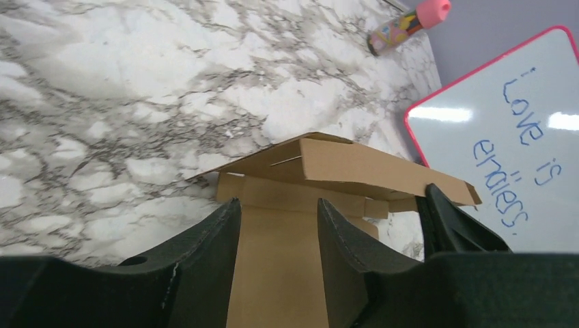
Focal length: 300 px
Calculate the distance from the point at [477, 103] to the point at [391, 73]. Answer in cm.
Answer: My estimate is 16.1 cm.
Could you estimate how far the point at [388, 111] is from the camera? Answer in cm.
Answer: The depth is 53.0 cm.
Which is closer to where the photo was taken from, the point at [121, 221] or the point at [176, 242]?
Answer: The point at [176, 242] is nearer.
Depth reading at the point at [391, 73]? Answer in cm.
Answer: Estimated at 57.3 cm.
